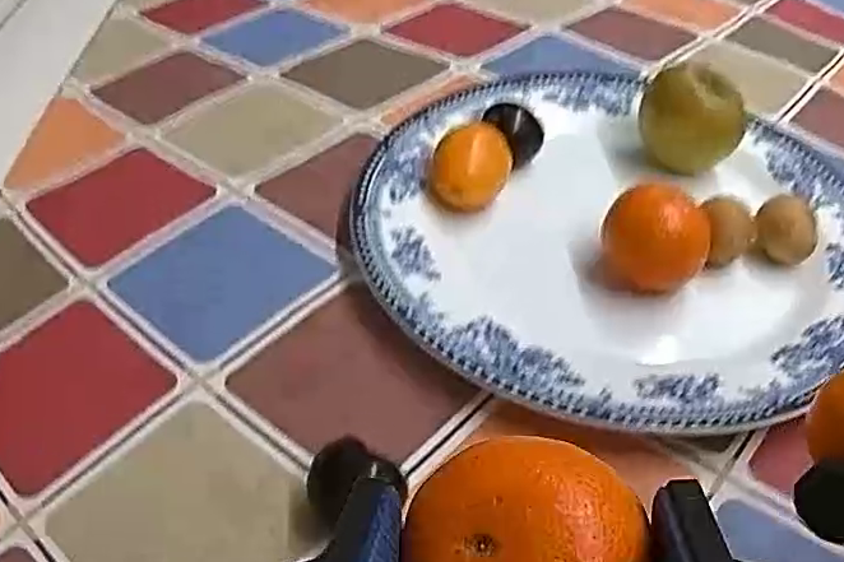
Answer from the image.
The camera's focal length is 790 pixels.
I'm about to grab the smaller orange at (x=658, y=232). How wide is it? Round it. -> I'd put it at 0.04 m.
The large green fruit at (x=694, y=111) width? Round it. -> Looks like 0.05 m.
Find the distance between the large green fruit at (x=694, y=111) and the camera. Round it. -> Estimated at 0.32 m.
Of the blue-patterned white plate at (x=502, y=295) and the large round orange at (x=523, y=542), which one is farther from the camera? -> the blue-patterned white plate
